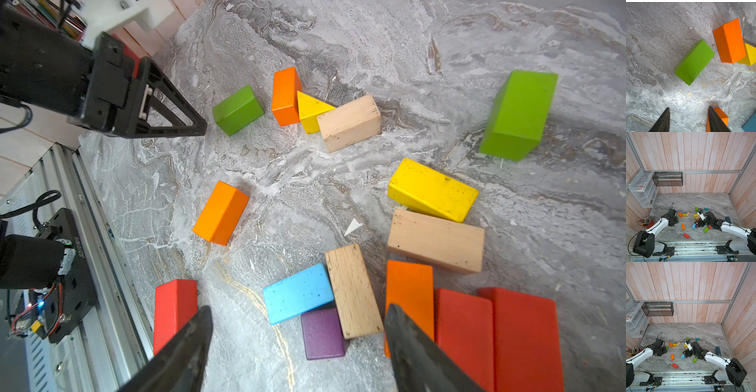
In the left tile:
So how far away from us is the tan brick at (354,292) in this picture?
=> ~6.5 inches
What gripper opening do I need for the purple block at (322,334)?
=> ~1.2 inches
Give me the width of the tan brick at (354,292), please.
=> ~1.2 inches
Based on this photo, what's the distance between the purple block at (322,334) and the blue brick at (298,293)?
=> ~1.3 inches
